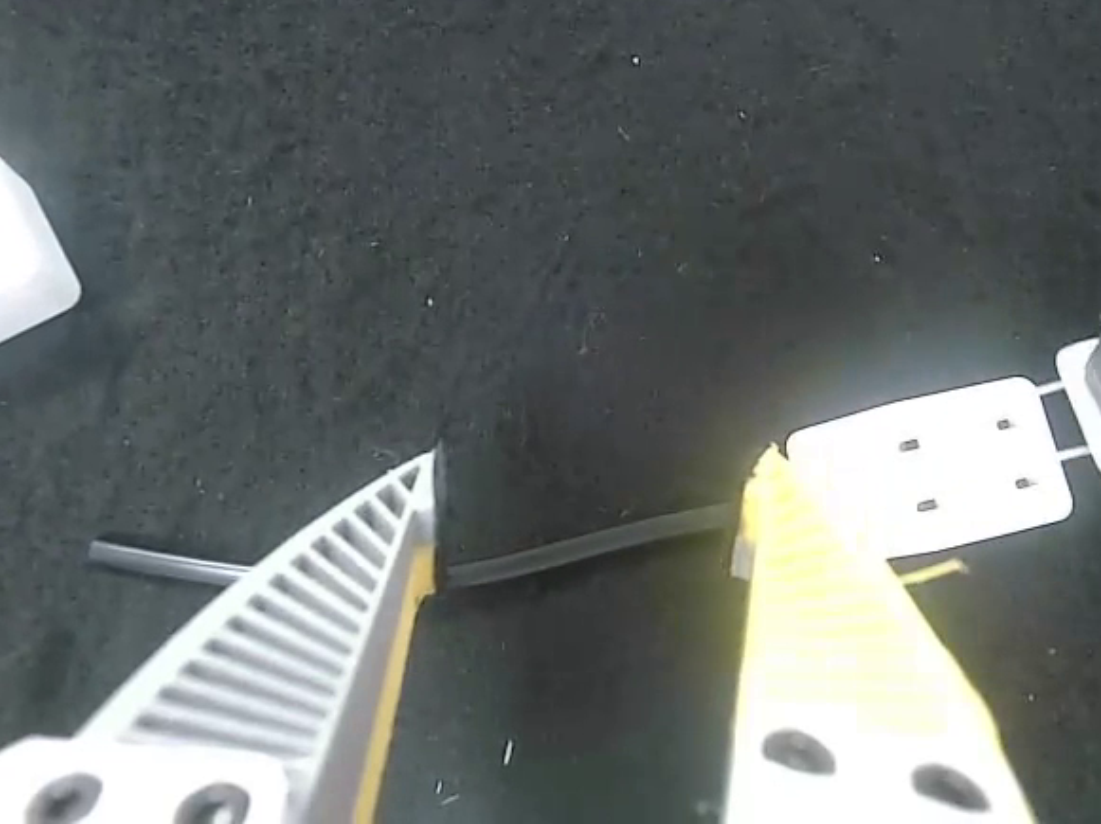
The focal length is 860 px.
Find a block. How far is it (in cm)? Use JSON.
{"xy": [933, 465], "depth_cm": 17.1}
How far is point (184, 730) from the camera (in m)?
0.078
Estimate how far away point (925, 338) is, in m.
0.202
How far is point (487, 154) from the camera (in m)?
0.198
